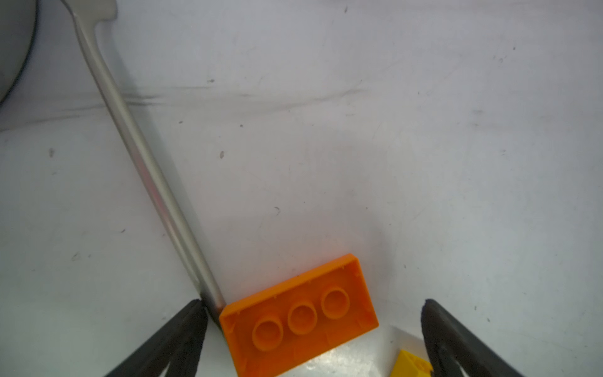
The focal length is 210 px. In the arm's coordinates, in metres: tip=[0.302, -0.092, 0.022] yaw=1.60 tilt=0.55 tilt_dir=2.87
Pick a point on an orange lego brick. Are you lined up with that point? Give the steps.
Orange lego brick: at (298, 318)
Where the gripper would land: (312, 309)
Error right in the image ≈ -0.007 m
Error up in the image ≈ -0.002 m
Image right, in the arm's axes = (cos(yaw), sin(yaw)) = (cos(1.60), sin(1.60)) = (-0.029, 1.000)
Image up, in the arm's axes = (-sin(yaw), cos(yaw)) = (-1.000, -0.029)
Move = error right · image right + error up · image up = -0.007 · (-0.029, 1.000) + (-0.002) · (-1.000, -0.029) = (0.002, -0.007) m
New position = tip + move = (0.302, -0.092) + (0.002, -0.007) = (0.304, -0.099) m
Distance to move = √(0.002² + (-0.007)²) = 0.007 m
Lined up (within 0.02 m)? 0.007 < 0.02, so yes
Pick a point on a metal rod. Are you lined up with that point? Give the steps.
Metal rod: at (137, 147)
Where the gripper would land: (312, 309)
Error right in the image ≈ -0.079 m
Error up in the image ≈ 0.068 m
Image right, in the arm's axes = (cos(yaw), sin(yaw)) = (cos(1.60), sin(1.60)) = (-0.029, 1.000)
Image up, in the arm's axes = (-sin(yaw), cos(yaw)) = (-1.000, -0.029)
Move = error right · image right + error up · image up = -0.079 · (-0.029, 1.000) + 0.068 · (-1.000, -0.029) = (-0.066, -0.081) m
New position = tip + move = (0.302, -0.092) + (-0.066, -0.081) = (0.236, -0.173) m
Distance to move = √((-0.066)² + (-0.081)²) = 0.104 m
Lined up (within 0.02 m)? 0.104 ≥ 0.02, so no
